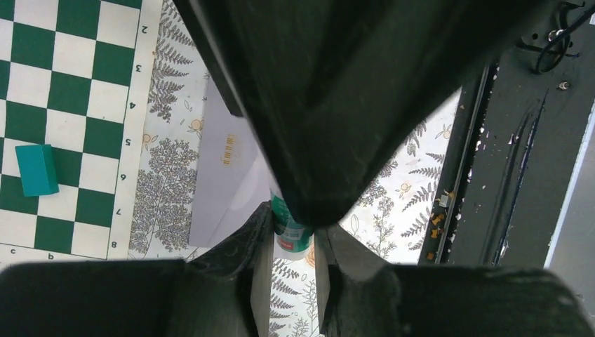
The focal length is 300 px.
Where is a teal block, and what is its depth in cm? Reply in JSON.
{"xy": [34, 154], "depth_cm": 28.8}
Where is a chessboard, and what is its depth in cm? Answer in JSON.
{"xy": [77, 45], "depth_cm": 28.8}
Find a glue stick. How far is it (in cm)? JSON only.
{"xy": [294, 235], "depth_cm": 12.0}
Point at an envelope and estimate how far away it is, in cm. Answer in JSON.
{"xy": [232, 168], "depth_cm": 31.5}
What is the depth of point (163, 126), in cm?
30.6
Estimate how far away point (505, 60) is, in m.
0.319
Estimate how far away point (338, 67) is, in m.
0.049
